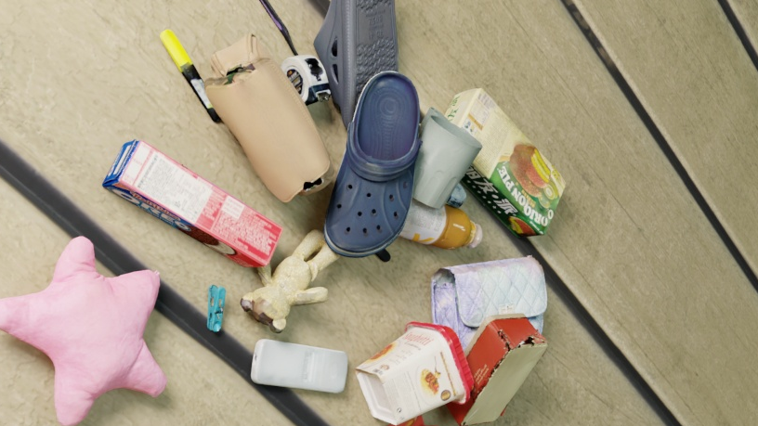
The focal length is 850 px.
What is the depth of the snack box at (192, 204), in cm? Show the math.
Edge pixels: (114, 160), (274, 251)
True span ≈ 21.4 cm
Span in the image = sqrt((274 - 114)^2 + (251 - 160)^2) = 184 px
Depth = focal length * true span / span in the image = 850 * 21.4 / 184 = 98.9 cm
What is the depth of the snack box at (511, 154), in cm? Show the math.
Edge pixels: (446, 106), (551, 221)
True span ≈ 24.3 cm
Span in the image = sqrt((551 - 446)^2 + (221 - 106)^2) = 156 px
Depth = focal length * true span / span in the image = 850 * 24.3 / 156 = 132.4 cm
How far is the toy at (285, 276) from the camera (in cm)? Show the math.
Edge pixels: (249, 314), (335, 253)
True span ≈ 13.4 cm
Span in the image = sqrt((335 - 249)^2 + (314 - 253)^2) = 105 px
Depth = focal length * true span / span in the image = 850 * 13.4 / 105 = 108.5 cm
